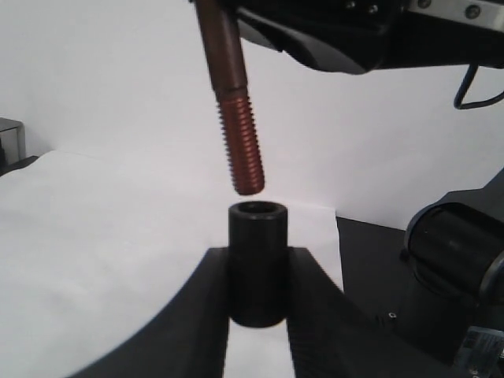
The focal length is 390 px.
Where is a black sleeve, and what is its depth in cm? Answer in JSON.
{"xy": [257, 261], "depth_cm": 10.5}
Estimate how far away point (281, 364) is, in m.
0.38
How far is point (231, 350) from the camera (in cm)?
38.7
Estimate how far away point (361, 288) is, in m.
0.53
